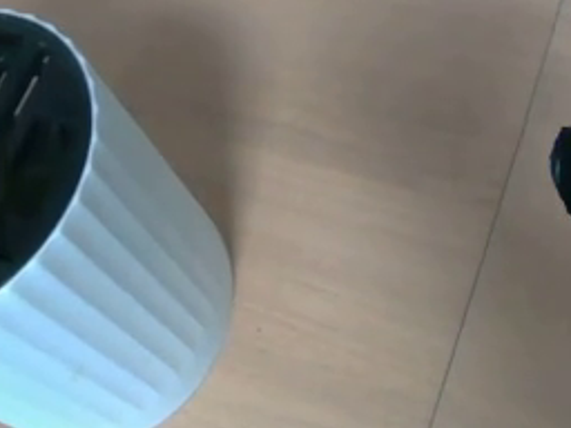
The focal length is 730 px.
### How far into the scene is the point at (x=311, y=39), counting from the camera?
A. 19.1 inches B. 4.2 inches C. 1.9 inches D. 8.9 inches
A. 19.1 inches

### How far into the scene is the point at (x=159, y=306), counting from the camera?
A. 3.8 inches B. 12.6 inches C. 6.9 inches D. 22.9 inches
B. 12.6 inches

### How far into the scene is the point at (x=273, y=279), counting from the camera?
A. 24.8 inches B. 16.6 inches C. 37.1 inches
B. 16.6 inches

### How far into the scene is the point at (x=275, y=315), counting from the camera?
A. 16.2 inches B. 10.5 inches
A. 16.2 inches

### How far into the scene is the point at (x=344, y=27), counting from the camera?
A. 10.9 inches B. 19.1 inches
B. 19.1 inches

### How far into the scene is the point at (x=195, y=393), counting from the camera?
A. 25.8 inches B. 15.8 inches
B. 15.8 inches

